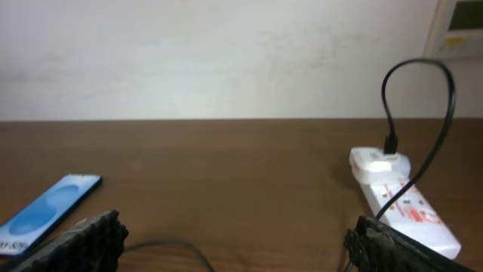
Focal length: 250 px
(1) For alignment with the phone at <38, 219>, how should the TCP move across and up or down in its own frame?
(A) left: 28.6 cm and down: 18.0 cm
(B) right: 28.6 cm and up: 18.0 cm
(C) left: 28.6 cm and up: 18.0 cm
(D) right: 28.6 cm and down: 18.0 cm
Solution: A
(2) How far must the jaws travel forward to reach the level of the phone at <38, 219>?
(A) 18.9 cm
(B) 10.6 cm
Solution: A
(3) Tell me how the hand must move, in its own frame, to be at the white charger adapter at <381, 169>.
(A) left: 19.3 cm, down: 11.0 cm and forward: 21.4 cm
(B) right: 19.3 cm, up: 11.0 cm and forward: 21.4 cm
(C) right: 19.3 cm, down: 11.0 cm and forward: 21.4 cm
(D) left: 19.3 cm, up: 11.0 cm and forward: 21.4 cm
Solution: C
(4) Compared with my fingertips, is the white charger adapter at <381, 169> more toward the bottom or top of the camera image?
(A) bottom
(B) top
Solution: B
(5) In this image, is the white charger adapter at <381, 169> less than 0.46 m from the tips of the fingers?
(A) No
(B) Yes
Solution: B
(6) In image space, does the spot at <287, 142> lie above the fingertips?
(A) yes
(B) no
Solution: A
